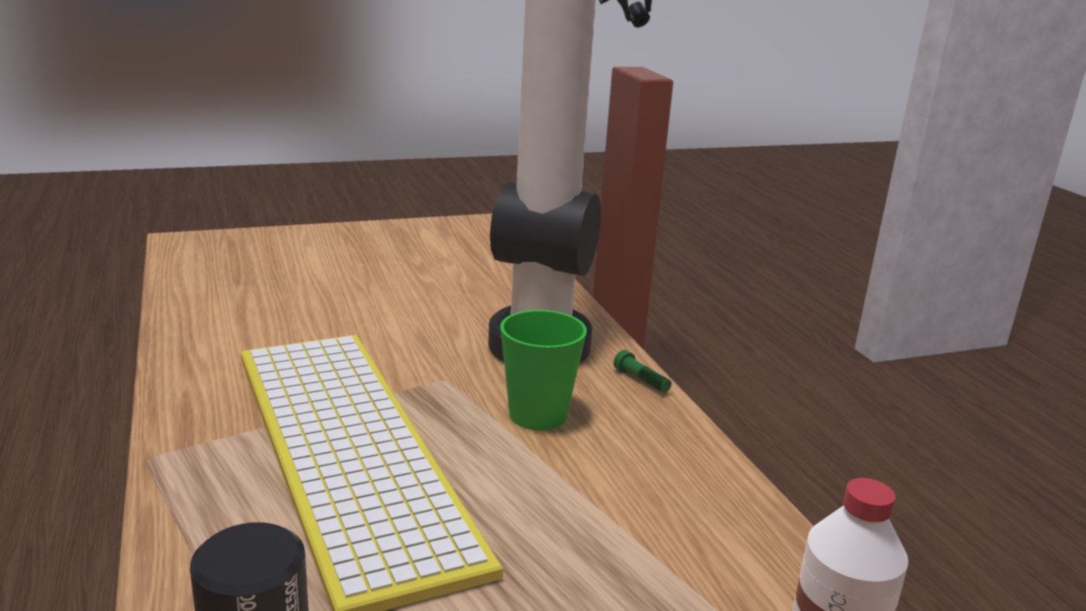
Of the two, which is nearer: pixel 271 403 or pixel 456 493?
pixel 456 493

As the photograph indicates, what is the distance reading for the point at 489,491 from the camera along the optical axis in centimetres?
83.5

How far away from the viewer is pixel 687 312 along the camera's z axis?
347.7cm

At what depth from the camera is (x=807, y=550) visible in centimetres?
62.3

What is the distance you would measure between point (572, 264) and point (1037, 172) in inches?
103.98

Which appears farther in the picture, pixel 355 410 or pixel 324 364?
pixel 324 364

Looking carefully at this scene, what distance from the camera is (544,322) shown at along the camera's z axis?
3.146ft

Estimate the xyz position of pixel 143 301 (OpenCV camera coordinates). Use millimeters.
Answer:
(-495, -5, 1159)

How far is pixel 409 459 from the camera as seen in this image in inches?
33.20

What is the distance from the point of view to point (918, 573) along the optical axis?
2.175 metres

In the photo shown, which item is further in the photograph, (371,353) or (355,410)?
(371,353)

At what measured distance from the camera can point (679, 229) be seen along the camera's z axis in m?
4.344

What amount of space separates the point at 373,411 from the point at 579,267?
26.6cm

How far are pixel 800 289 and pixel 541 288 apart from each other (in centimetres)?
290.1

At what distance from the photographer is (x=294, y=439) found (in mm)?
863

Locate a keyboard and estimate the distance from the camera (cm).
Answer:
(363,479), 81.1 cm

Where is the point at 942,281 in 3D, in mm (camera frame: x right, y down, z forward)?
(1334, -79, 3123)

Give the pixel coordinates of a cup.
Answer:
(541, 367)

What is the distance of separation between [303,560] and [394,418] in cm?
35.1
